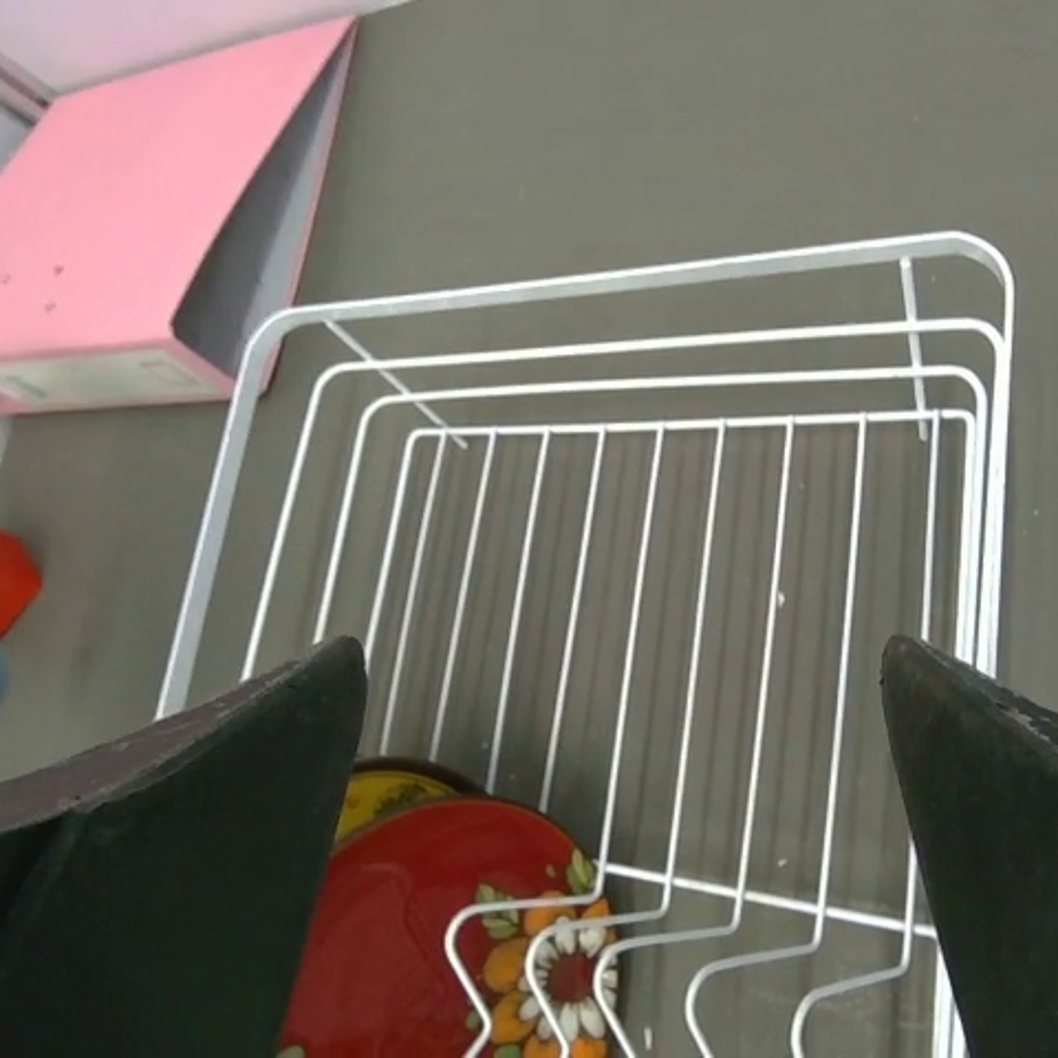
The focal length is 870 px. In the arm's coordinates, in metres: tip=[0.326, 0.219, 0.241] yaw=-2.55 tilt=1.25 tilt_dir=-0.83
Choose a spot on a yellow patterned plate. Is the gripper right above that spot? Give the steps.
Yellow patterned plate: pixel (386, 783)
Spot straight below the gripper: (852, 763)
Error right in the picture: about -0.160 m
Error up in the picture: about -0.010 m
Picture right, in the arm's axes = (cos(yaw), sin(yaw)) = (cos(-2.55), sin(-2.55)) = (-0.830, -0.558)
Picture up, in the arm's axes = (-sin(yaw), cos(yaw)) = (0.558, -0.830)
Move = error right * picture right + error up * picture up = -0.160 * (-0.830, -0.558) + (-0.010) * (0.558, -0.830) = (0.127, 0.098) m
New position = tip + move = (0.326, 0.219) + (0.127, 0.098) = (0.453, 0.317) m
Distance to move = sqrt(0.127^2 + 0.098^2) = 0.160 m
Lined up (within 0.02 m)? 0.160 >= 0.02, so no
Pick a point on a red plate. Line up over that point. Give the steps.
Red plate: pixel (375, 992)
Spot straight below the gripper: (852, 763)
Error right in the picture: about -0.148 m
Error up in the picture: about -0.078 m
Picture right, in the arm's axes = (cos(yaw), sin(yaw)) = (cos(-2.55), sin(-2.55)) = (-0.830, -0.558)
Picture up, in the arm's axes = (-sin(yaw), cos(yaw)) = (0.558, -0.830)
Move = error right * picture right + error up * picture up = -0.148 * (-0.830, -0.558) + (-0.078) * (0.558, -0.830) = (0.079, 0.147) m
New position = tip + move = (0.326, 0.219) + (0.079, 0.147) = (0.405, 0.366) m
Distance to move = sqrt(0.079^2 + 0.147^2) = 0.167 m
Already lined up (within 0.02 m)? 0.167 >= 0.02, so no
